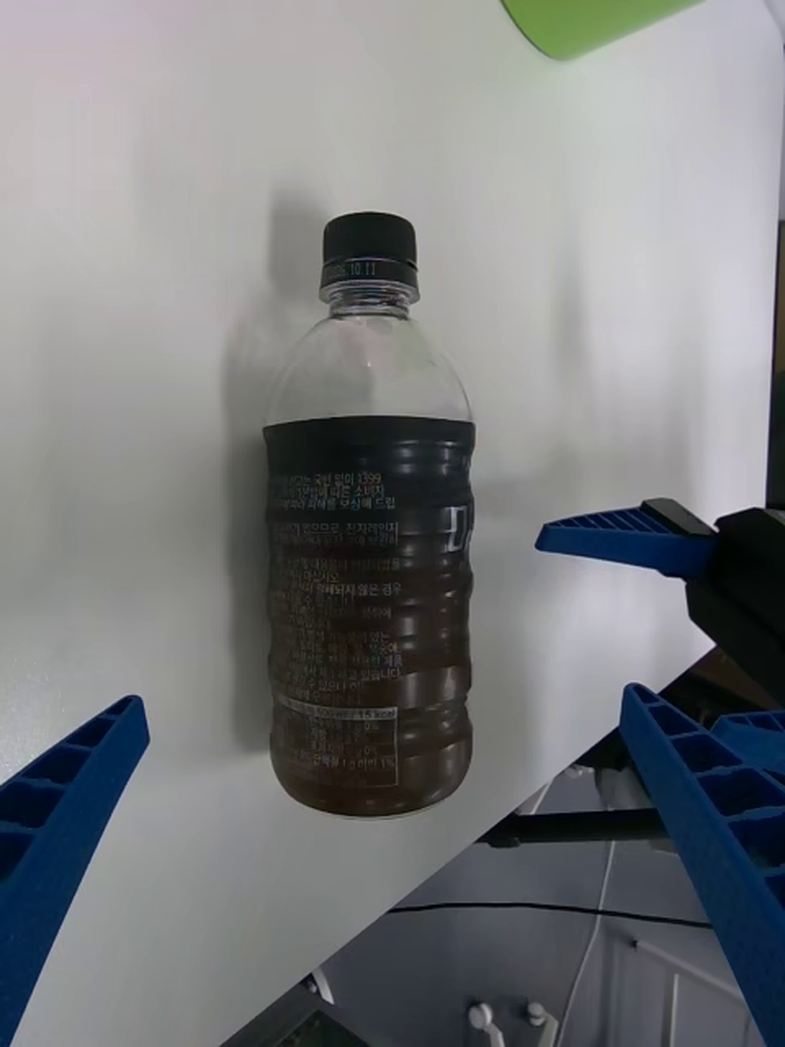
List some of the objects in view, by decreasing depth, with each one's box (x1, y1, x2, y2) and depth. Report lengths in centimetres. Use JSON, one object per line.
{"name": "green cup", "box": [502, 0, 700, 59], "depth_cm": 31.0}
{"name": "dark plastic bottle", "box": [265, 213, 474, 816], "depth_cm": 17.9}

